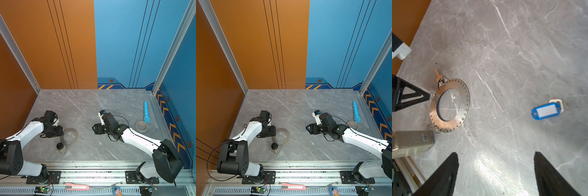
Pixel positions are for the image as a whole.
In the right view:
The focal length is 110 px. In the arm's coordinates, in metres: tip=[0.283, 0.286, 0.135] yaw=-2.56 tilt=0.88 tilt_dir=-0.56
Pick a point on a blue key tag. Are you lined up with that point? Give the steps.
Blue key tag: pixel (546, 111)
Where the gripper would land if lowered vertically: (524, 143)
Error right in the image ≈ 0.042 m
Error up in the image ≈ 0.051 m
Image right, in the arm's axes = (cos(yaw), sin(yaw)) = (cos(-2.56), sin(-2.56)) = (-0.836, -0.549)
Image up, in the arm's axes = (-sin(yaw), cos(yaw)) = (0.549, -0.836)
Move = error right × image right + error up × image up = 0.042 × (-0.836, -0.549) + 0.051 × (0.549, -0.836) = (-0.007, -0.066) m
Target = tip + move = (0.283, 0.286) + (-0.007, -0.066) = (0.276, 0.220) m
Distance to move = √((-0.007)² + (-0.066)²) = 0.066 m
Lined up (within 0.02 m)? 0.066 ≥ 0.02, so no
